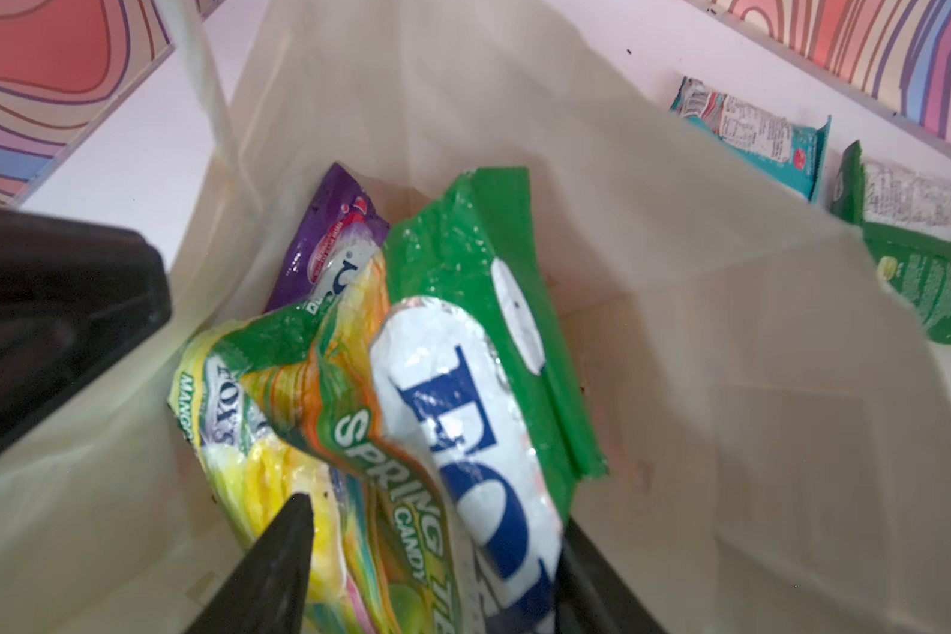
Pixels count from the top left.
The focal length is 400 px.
**How far must you still advance to be level with the purple packet at (335, 230), in cm?**
8.8

**How far must you still advance to be level with the yellow-green packet at (233, 419), in cm?**
3.0

**Before grasping the purple packet at (335, 230), does the gripper need to go left?**
Yes.

